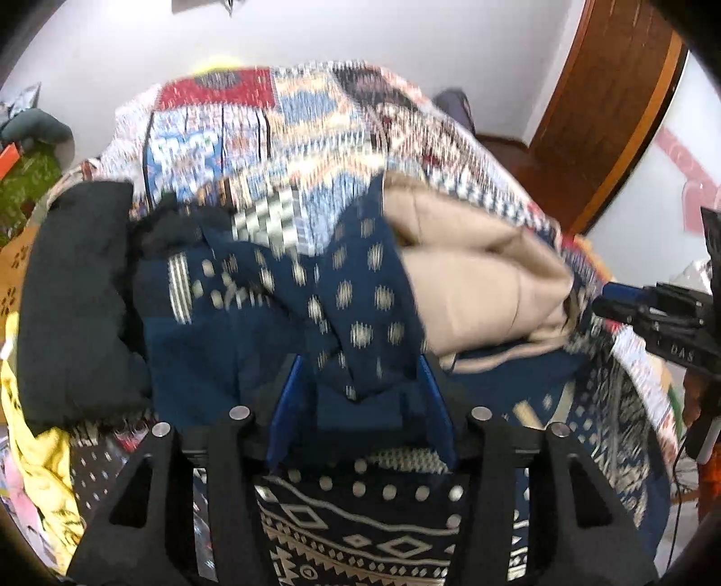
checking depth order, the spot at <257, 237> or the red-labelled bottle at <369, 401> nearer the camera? red-labelled bottle not found
